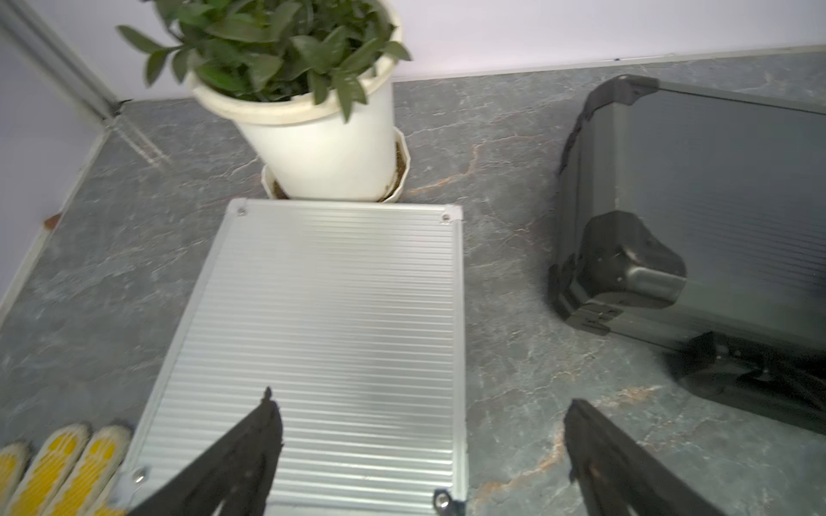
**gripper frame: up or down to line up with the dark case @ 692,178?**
up

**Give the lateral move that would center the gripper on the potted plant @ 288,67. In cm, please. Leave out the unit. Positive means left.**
8.0

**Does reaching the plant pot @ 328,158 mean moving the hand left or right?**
left

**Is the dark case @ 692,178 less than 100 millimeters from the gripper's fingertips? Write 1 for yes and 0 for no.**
0

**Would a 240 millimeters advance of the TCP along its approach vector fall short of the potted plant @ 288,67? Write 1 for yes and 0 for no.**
0

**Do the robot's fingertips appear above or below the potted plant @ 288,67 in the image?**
below

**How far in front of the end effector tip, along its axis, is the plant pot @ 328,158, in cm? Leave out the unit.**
18.9

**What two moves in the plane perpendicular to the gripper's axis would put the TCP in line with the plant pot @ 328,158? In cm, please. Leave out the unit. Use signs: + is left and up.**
[7.3, 4.6]

